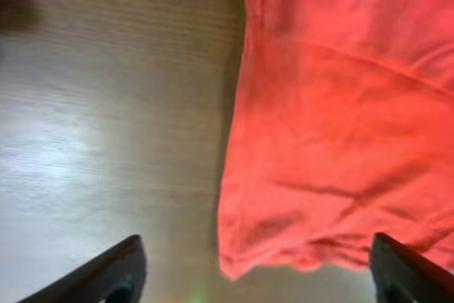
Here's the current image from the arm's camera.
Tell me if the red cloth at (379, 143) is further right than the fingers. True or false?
True.

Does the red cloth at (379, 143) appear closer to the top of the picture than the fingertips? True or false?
True.

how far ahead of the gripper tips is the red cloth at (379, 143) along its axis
2.4 in.

